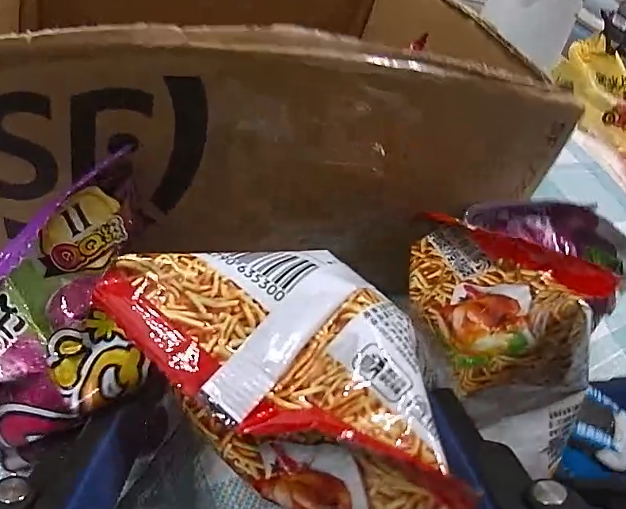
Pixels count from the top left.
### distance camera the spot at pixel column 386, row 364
9.3 cm

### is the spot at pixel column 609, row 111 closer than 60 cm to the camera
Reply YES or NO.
NO

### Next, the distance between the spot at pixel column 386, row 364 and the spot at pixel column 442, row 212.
13.3 cm

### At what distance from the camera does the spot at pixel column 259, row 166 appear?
15.6 cm

